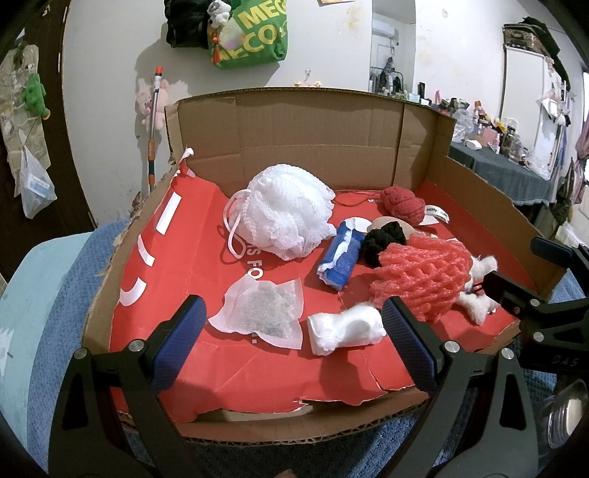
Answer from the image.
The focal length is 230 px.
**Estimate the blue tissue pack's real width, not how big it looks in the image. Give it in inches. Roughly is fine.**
1

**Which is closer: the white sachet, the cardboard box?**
white sachet

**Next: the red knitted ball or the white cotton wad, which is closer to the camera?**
white cotton wad

